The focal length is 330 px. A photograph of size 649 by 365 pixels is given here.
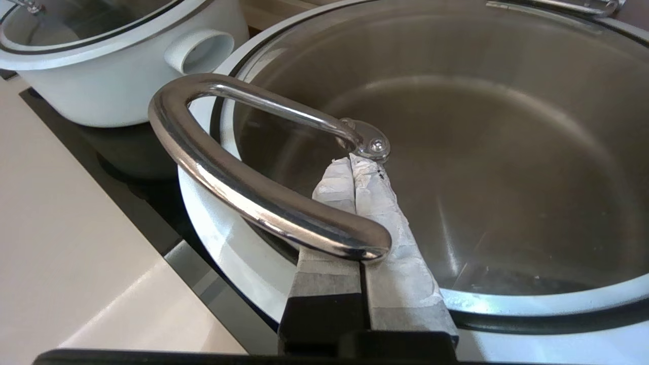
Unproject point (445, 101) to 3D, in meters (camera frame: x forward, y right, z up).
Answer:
(0.318, 0.116, 0.080)

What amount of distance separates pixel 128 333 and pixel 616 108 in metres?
0.440

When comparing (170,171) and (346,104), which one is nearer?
(346,104)

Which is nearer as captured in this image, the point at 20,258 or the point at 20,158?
the point at 20,258

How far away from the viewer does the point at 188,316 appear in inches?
11.30

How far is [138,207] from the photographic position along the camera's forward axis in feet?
1.209

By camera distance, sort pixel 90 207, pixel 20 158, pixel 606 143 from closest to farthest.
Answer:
1. pixel 606 143
2. pixel 90 207
3. pixel 20 158

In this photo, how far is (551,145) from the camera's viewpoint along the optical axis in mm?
268

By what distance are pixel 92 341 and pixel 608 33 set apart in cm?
51.0

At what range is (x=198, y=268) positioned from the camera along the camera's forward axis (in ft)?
1.036

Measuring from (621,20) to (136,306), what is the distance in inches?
19.76

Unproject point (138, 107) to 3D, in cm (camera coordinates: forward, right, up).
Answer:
(41.8, -24.3, 9.9)

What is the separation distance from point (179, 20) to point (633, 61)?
1.419ft

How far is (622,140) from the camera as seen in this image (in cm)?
23.9

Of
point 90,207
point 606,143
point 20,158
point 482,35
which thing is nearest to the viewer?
point 606,143

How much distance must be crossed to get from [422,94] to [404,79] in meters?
0.024

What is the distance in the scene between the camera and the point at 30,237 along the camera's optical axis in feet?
1.186

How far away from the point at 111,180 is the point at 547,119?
0.474 meters

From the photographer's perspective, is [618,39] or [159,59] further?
[159,59]

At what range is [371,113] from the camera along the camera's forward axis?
0.319 metres

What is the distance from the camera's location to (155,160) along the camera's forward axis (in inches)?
16.30

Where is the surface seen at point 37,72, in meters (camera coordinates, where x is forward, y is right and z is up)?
(0.367, -0.327, 0.127)

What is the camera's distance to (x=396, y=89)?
329 mm
